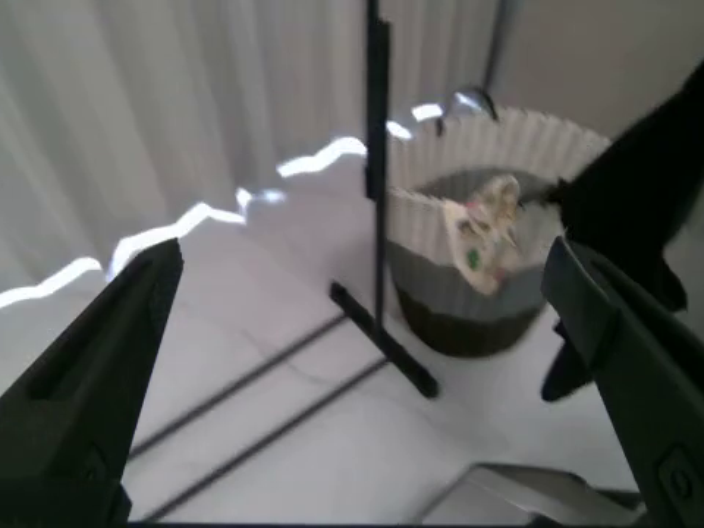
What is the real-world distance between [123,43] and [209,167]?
409mm

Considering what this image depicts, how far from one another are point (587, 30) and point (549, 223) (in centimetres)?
96.0

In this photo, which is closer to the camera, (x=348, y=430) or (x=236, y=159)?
(x=348, y=430)

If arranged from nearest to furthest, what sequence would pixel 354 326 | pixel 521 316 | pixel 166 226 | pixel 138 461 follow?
pixel 138 461 < pixel 521 316 < pixel 354 326 < pixel 166 226

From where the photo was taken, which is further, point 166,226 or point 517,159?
point 166,226

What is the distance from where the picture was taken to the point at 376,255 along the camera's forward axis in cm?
96.6

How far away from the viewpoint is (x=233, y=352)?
116.6 cm

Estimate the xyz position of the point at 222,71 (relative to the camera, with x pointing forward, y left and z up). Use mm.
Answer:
(1266, 350, 521)

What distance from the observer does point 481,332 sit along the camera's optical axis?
41.73 inches

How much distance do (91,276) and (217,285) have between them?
37.7 cm

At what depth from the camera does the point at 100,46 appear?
3.517 feet

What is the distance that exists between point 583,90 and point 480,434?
1160 mm

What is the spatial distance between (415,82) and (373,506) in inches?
60.04

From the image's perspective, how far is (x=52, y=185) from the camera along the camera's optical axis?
1.156 metres

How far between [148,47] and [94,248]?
0.564 meters

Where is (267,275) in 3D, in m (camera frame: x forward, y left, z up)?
(1.355, 0.241, -0.032)

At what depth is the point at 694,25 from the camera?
129.5 cm

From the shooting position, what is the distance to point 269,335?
3.952 ft

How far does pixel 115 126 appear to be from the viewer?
119.7 cm

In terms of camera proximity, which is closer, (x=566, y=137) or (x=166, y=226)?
(x=566, y=137)

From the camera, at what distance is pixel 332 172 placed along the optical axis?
170.2 cm

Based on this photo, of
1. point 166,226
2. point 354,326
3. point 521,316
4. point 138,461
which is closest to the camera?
point 138,461

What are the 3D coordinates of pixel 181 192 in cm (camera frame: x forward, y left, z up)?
(143.9, 52.5, 21.9)
